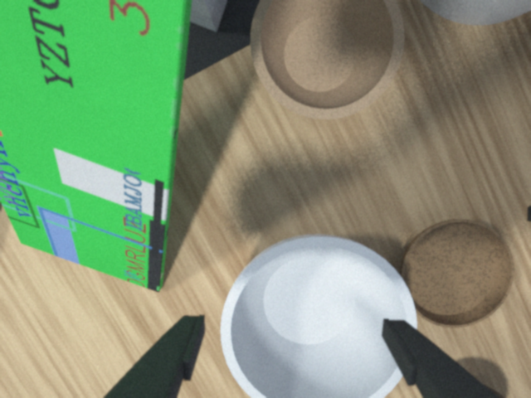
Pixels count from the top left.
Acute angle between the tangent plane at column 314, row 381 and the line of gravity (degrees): 24
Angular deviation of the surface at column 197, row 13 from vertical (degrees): 0
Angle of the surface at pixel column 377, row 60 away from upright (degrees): 30
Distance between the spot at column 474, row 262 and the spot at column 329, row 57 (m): 0.134
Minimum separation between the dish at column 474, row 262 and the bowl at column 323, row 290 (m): 0.013
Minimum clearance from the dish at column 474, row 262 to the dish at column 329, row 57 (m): 0.071
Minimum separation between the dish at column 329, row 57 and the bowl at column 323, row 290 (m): 0.052
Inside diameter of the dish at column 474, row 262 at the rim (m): 0.056
